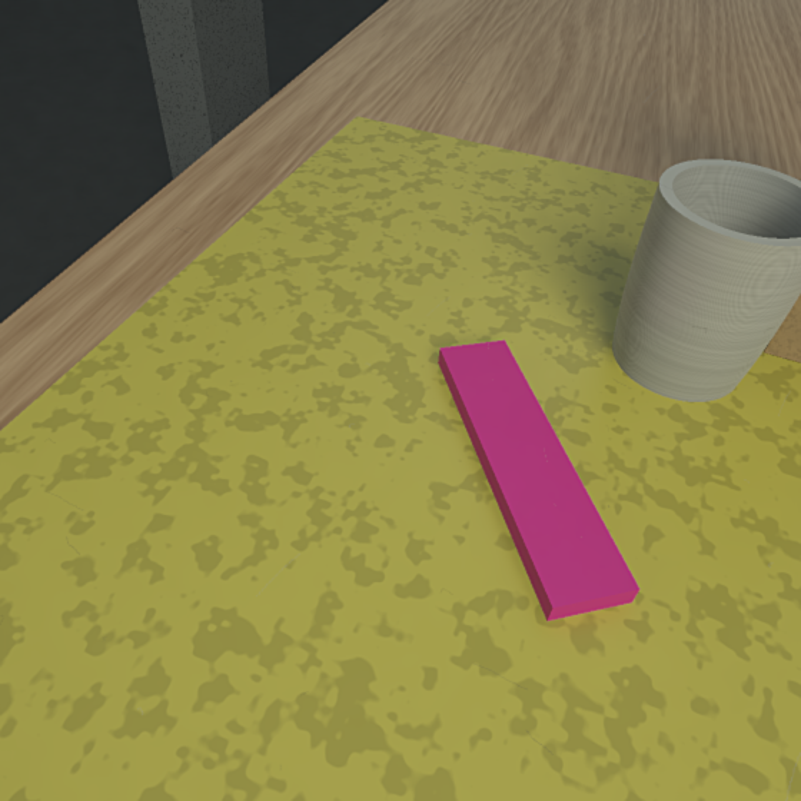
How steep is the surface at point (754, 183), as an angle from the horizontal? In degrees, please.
90
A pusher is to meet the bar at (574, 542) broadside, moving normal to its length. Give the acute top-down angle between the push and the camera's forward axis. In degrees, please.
76
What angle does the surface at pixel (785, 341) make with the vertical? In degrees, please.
0
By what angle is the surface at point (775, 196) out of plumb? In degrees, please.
0
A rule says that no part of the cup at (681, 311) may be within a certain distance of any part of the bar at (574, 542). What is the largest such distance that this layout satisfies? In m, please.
0.048
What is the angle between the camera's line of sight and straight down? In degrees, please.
45
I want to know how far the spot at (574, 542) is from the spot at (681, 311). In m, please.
0.099
